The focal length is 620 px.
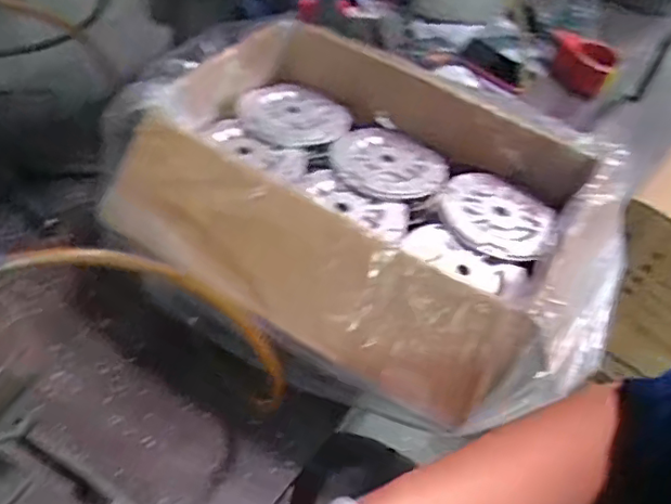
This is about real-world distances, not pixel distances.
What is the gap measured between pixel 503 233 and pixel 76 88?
0.72 metres

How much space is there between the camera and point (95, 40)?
3.189ft

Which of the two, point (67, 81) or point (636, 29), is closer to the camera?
point (67, 81)

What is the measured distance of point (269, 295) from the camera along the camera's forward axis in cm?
58.1

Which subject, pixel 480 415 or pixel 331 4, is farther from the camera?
pixel 331 4

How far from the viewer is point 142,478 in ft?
2.04

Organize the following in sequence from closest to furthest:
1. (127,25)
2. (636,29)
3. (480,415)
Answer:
1. (480,415)
2. (127,25)
3. (636,29)

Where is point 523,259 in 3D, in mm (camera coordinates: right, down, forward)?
(197, 9, 659)

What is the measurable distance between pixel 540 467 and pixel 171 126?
0.47m

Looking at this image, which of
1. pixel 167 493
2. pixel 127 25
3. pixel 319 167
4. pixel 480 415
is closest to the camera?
pixel 480 415

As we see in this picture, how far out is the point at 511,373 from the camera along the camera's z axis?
53.6 cm

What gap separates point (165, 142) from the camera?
2.082 ft

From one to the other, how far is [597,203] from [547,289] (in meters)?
0.14

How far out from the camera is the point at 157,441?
2.136 ft

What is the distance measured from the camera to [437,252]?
0.66 meters

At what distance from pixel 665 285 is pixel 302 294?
68.9 cm

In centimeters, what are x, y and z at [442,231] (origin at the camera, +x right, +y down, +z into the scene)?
(11.6, -2.2, 68.1)

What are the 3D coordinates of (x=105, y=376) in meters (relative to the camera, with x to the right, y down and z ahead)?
(-0.259, 0.141, 0.696)

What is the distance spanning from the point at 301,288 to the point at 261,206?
8.9cm

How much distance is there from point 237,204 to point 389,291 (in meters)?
0.17

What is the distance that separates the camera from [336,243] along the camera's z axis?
553mm

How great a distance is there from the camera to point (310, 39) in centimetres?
78.7

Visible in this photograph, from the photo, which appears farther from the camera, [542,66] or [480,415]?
[542,66]
